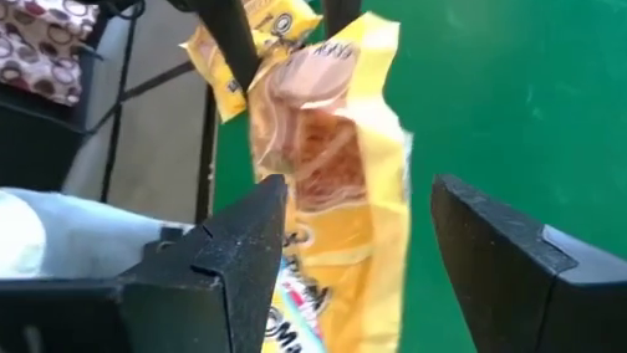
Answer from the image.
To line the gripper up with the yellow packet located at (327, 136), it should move 1 cm left and 1 cm up.
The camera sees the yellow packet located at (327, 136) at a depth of 12 cm.
